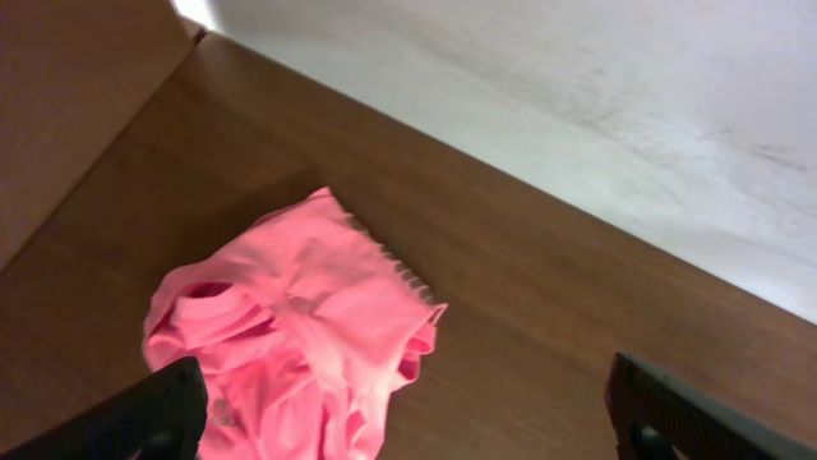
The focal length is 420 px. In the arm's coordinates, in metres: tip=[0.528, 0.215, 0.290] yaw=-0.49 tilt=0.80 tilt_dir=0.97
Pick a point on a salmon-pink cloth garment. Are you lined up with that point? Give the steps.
Salmon-pink cloth garment: pixel (296, 313)
Where the gripper would land, going straight down: (373, 376)
Error right in the picture ≈ -0.062 m
Error up in the picture ≈ 0.046 m
Picture right, in the arm's axes = (cos(yaw), sin(yaw)) = (cos(-0.49), sin(-0.49)) = (0.882, -0.471)
Picture up, in the arm's axes = (-sin(yaw), cos(yaw)) = (0.471, 0.882)
Move = error right × picture right + error up × picture up = -0.062 × (0.882, -0.471) + 0.046 × (0.471, 0.882) = (-0.033, 0.070) m
New position = tip + move = (0.528, 0.215) + (-0.033, 0.070) = (0.495, 0.285) m
Distance to move = √((-0.033)² + 0.070²) = 0.077 m
Lined up (within 0.02 m)? 0.077 ≥ 0.02, so no
